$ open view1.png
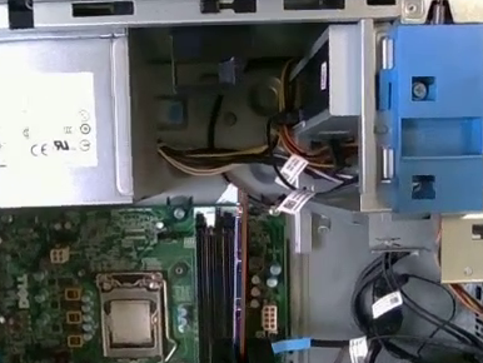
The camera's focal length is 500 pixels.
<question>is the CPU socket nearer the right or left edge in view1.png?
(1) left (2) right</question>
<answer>(1) left</answer>
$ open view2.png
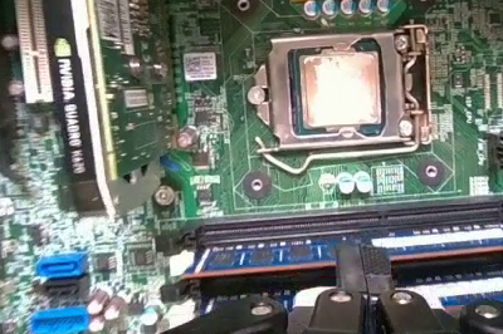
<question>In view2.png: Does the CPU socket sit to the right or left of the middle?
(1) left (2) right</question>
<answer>(2) right</answer>
